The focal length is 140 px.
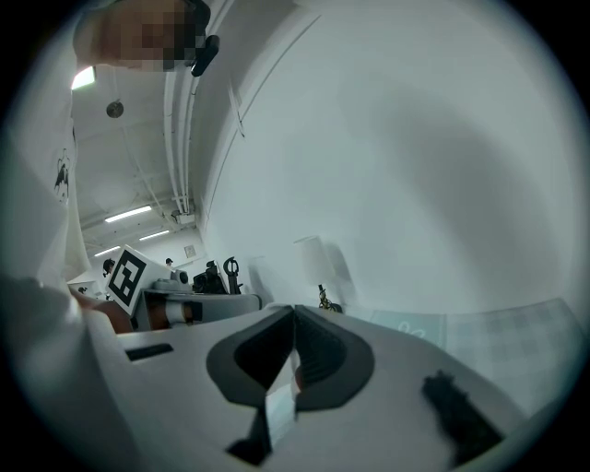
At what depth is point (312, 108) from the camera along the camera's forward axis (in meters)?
0.47

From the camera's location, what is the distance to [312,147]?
54.0 cm

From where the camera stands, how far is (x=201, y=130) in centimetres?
170.4

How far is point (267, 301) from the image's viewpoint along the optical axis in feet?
4.42

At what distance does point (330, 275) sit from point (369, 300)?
22.1 cm

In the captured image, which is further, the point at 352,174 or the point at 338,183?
the point at 338,183

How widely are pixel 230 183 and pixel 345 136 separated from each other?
4.054ft

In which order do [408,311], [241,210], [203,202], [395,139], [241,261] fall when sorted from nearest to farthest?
[395,139] < [408,311] < [241,210] < [241,261] < [203,202]

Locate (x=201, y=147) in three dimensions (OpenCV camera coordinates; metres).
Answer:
(-1.624, -1.524, 1.881)

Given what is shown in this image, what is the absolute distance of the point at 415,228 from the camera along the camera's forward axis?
353 millimetres

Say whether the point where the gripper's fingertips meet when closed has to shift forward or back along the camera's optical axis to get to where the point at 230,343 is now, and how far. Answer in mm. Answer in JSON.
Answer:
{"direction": "back", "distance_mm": 53}

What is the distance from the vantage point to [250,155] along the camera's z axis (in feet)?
2.96

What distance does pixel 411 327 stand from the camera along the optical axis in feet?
1.11

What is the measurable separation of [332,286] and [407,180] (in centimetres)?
55.5

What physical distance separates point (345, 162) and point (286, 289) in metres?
0.91

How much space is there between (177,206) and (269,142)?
163.09 inches

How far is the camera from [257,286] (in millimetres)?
1443

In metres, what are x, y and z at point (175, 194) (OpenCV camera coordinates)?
(-2.390, -0.828, 2.198)

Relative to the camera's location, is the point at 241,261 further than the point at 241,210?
Yes

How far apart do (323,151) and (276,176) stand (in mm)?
335

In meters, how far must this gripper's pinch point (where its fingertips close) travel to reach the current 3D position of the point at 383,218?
0.45

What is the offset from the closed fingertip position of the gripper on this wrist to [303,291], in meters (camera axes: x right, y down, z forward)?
(0.056, 0.306, 0.747)

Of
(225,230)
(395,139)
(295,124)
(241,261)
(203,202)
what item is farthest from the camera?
(203,202)

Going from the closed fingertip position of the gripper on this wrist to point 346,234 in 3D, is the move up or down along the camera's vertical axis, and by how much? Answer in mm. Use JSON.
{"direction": "up", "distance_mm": 57}

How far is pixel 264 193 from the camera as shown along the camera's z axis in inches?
34.94

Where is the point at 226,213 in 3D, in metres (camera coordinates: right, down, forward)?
(-0.861, -0.275, 1.603)
